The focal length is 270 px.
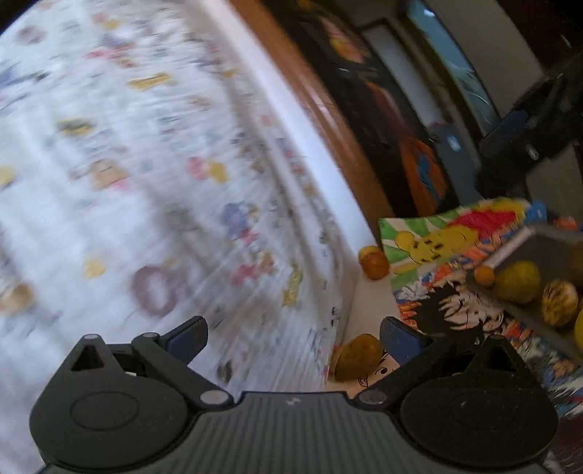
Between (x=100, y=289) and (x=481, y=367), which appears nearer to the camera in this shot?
(x=481, y=367)

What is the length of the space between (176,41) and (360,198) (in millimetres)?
550

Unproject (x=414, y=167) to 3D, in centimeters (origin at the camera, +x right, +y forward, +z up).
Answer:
(50.4, 101.9, 35.7)

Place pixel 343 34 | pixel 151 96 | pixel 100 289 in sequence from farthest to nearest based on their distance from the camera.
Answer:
1. pixel 343 34
2. pixel 151 96
3. pixel 100 289

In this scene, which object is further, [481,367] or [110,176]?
[110,176]

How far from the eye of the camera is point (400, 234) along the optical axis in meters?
0.65

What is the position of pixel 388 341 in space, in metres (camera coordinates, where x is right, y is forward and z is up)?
(0.047, 0.125, -0.044)

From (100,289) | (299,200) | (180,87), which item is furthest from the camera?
(299,200)

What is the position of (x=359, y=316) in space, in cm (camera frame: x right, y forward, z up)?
(12.2, 49.0, -11.9)

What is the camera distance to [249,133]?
0.35 metres

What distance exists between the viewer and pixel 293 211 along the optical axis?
0.44 metres

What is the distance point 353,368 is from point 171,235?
0.28 m

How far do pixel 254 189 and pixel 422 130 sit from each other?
1.34m

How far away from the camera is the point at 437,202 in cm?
112.4

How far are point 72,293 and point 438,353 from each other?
179 millimetres

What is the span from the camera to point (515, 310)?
24.8 centimetres

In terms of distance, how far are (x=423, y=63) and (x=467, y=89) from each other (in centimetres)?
46.4

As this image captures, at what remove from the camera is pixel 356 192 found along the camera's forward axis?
0.67 meters

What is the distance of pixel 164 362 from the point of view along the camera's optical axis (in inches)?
2.83

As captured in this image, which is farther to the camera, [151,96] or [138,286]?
[151,96]

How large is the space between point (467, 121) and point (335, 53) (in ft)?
5.66

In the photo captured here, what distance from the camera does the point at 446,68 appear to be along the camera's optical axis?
169.8 cm

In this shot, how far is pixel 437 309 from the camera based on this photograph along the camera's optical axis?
1.239 ft
